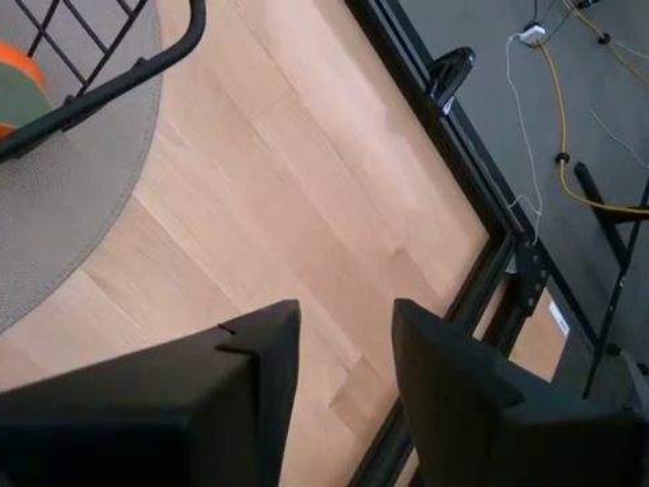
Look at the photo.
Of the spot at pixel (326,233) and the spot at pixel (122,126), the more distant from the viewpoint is the spot at pixel (326,233).
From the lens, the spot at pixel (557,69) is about 229.8 centimetres away.
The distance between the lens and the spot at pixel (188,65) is 28.9 centimetres.
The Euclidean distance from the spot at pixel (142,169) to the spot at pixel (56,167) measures 4.7 centimetres.
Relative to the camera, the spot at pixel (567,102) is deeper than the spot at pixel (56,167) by 209.0 centimetres.
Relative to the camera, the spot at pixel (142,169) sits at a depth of 26.4 centimetres.
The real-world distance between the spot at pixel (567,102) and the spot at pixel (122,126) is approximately 257.0 centimetres.
